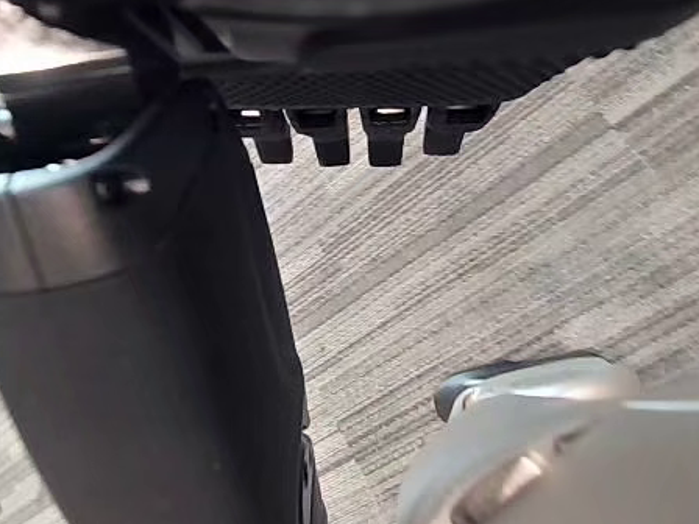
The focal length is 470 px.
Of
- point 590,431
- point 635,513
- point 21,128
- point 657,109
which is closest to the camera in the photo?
point 21,128

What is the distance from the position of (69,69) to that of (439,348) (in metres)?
0.591

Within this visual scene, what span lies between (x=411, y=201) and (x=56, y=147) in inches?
22.86

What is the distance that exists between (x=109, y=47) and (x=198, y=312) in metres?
0.029

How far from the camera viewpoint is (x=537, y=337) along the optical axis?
1.843 ft

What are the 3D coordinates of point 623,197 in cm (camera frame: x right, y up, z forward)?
(30.6, 7.3, 52.7)

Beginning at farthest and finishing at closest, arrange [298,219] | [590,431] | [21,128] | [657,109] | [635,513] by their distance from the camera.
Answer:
1. [298,219]
2. [657,109]
3. [590,431]
4. [635,513]
5. [21,128]

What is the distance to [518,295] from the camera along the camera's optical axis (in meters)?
0.568

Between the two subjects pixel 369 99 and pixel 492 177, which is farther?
pixel 492 177

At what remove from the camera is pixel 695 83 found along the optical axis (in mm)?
500

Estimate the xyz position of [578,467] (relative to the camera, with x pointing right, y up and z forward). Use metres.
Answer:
(0.097, -0.087, 0.209)

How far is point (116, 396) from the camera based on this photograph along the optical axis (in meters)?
0.051

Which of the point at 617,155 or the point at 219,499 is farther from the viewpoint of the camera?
the point at 617,155

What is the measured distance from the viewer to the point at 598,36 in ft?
0.180

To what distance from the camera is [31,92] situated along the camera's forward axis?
4.6 centimetres

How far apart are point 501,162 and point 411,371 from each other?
0.942 feet

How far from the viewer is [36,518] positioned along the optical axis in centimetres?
87.0

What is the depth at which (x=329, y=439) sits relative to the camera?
665mm

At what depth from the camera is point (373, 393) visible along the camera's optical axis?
640 mm

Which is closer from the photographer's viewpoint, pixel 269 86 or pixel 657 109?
pixel 269 86

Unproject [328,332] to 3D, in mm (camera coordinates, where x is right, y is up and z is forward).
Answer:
(-28, -98, 662)

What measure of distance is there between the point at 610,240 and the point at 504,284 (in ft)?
0.407

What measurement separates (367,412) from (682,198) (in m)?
0.448
